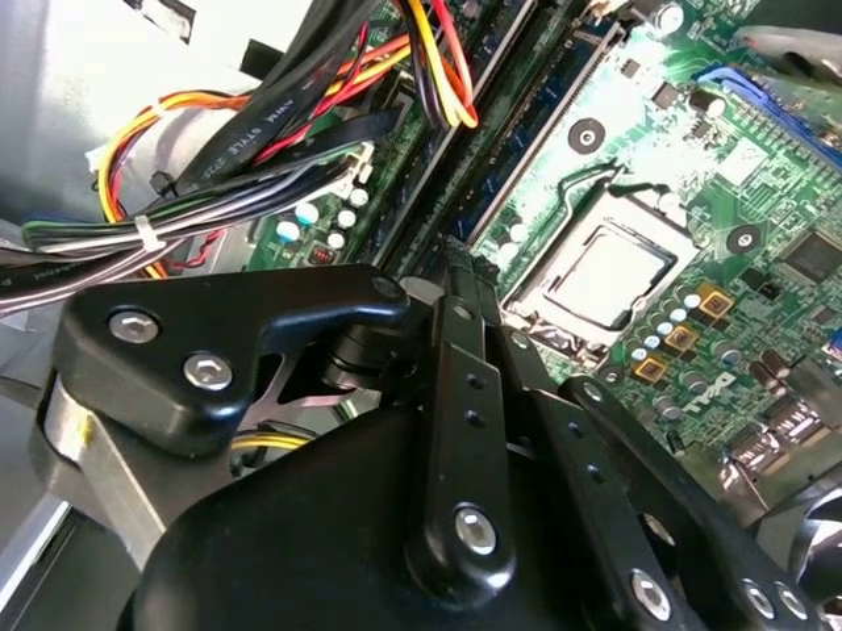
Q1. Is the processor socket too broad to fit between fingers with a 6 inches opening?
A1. no

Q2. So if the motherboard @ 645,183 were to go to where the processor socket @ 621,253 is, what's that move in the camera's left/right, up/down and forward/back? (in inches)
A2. left 0.2 inches, then down 0.9 inches, then forward 0.4 inches

